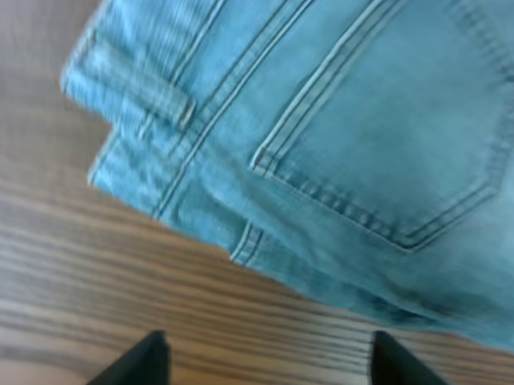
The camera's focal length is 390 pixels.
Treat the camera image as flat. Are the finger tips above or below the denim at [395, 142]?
below
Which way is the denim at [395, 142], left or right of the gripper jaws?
right
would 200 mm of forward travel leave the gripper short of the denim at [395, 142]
no
